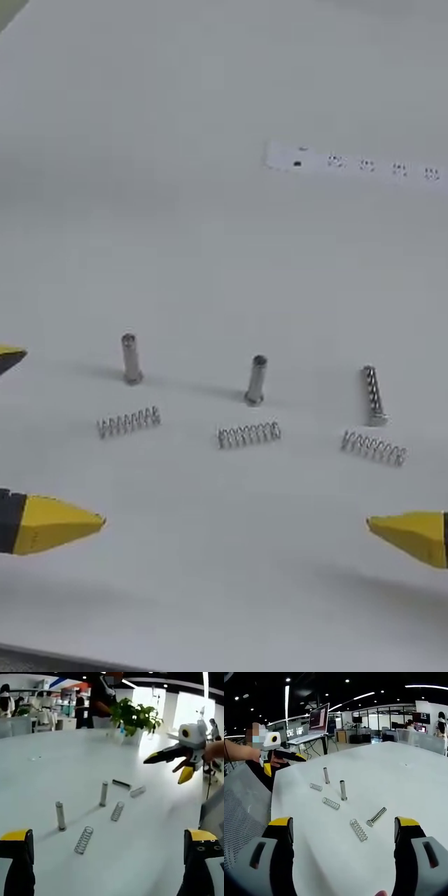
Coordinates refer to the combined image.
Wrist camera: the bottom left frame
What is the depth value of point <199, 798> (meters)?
0.385 metres.
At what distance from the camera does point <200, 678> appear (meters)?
2.188 metres.
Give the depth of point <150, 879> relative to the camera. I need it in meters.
0.160 metres.
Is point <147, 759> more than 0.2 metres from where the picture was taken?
Yes.
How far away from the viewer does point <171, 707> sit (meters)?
3.452 metres.
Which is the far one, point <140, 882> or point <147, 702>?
Point <147, 702>.
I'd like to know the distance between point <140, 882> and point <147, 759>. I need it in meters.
0.319 metres.
